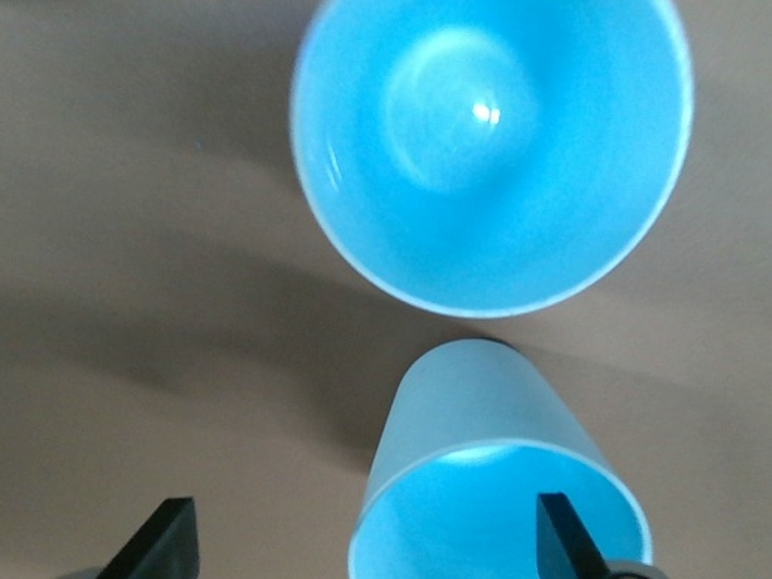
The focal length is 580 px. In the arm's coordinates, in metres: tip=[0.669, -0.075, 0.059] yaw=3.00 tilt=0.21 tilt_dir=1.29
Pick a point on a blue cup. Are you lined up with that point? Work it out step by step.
Blue cup: pixel (490, 96)
Going straight down, the gripper lands at: (368, 502)
Error right in the picture ≈ 0.038 m
Error up in the picture ≈ 0.108 m
Picture right, in the arm's axes = (cos(yaw), sin(yaw)) = (cos(3.00), sin(3.00)) = (-0.990, 0.141)
Picture up, in the arm's axes = (-sin(yaw), cos(yaw)) = (-0.141, -0.990)
Move = error right × picture right + error up × picture up = 0.038 × (-0.990, 0.141) + 0.108 × (-0.141, -0.990) = (-0.053, -0.102) m
New position = tip + move = (0.669, -0.075) + (-0.053, -0.102) = (0.616, -0.177) m
Length of the move = √((-0.053)² + (-0.102)²) = 0.115 m
Lined up (within 0.02 m)? 0.115 ≥ 0.02, so no
